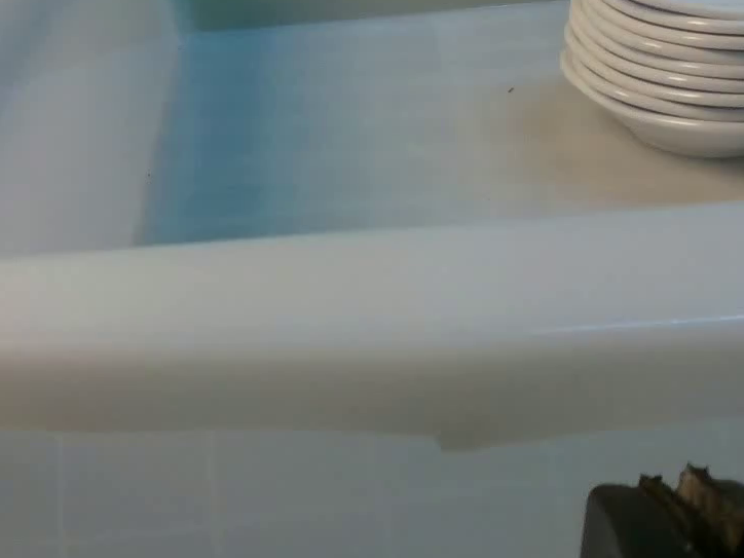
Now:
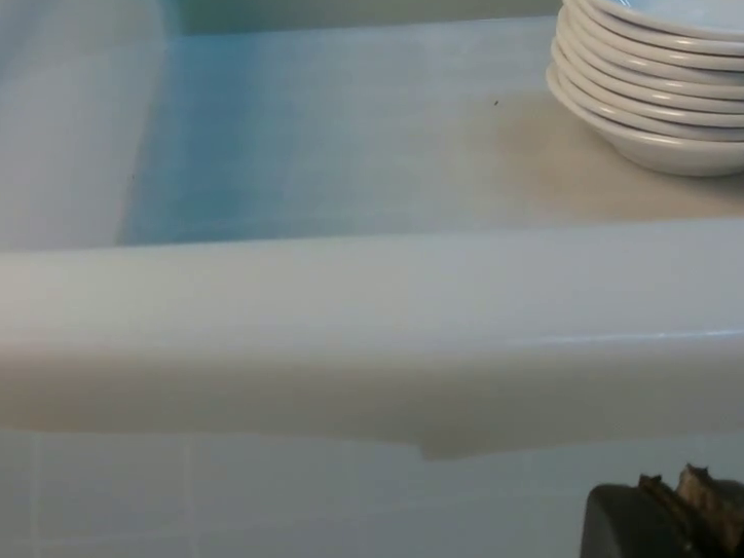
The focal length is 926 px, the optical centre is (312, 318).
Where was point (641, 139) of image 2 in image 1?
[657, 121]
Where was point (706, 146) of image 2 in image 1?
[723, 127]
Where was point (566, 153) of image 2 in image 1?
[582, 139]
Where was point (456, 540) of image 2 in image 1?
[477, 530]
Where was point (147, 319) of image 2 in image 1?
[161, 319]
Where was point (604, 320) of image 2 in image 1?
[616, 308]
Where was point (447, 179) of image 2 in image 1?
[462, 168]
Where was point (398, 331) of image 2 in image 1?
[410, 324]
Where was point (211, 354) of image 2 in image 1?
[225, 352]
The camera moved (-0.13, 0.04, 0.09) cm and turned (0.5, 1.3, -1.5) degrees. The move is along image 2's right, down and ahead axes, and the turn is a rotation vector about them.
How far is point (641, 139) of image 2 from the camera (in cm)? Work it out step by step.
In image 1: (657, 121)
Lens distortion: small
Corrected for the turn = (657, 121) rotated by (-0.5, -1.3, 1.5) degrees = (638, 140)
Shift in x = 638 - 641 = -3 px, too small to triangulate
Estimated depth ≈ 39.7 cm
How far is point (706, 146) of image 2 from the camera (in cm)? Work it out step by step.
In image 1: (723, 127)
Lens distortion: small
Corrected for the turn = (723, 127) rotated by (-0.5, -1.3, 1.5) degrees = (702, 148)
Shift in x = 702 - 706 = -4 px, too small to triangulate
Estimated depth ≈ 38.4 cm
